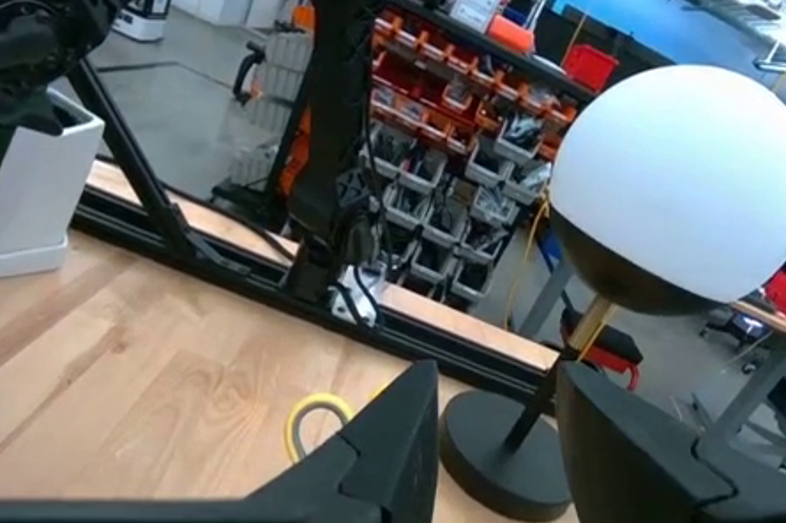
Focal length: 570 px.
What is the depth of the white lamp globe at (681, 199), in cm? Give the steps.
Actual span ≈ 18.3 cm
Edge pixels: (681, 66), (681, 311)
Apparent span = 311 − 66 = 245 px
Depth = focal length × actual span ÷ apparent span = 570 × 18.3 ÷ 245 = 42.6 cm
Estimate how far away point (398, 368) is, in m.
0.637
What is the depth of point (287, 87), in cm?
263.6
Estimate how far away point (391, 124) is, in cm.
218.4
